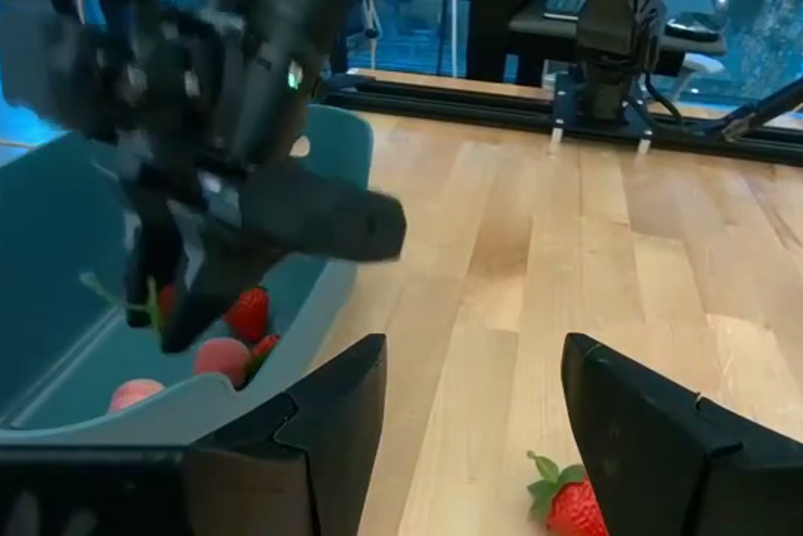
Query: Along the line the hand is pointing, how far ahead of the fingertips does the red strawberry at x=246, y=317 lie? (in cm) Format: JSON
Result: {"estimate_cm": 19.6}
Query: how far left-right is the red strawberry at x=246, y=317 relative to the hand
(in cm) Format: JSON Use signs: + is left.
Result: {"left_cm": 13.7}
